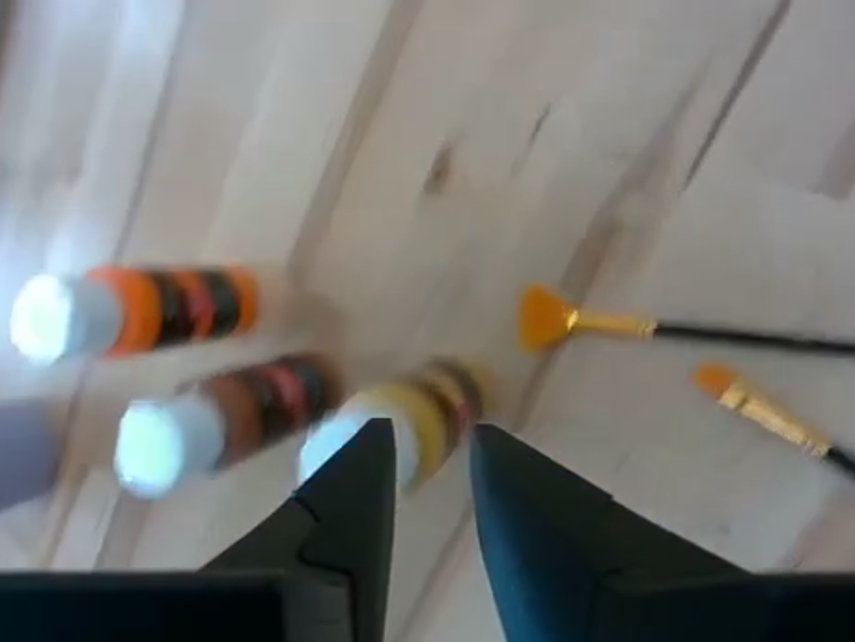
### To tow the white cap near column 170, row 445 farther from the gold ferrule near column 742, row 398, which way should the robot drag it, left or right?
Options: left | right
left

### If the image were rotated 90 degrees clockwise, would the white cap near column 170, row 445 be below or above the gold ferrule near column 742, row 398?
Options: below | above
above

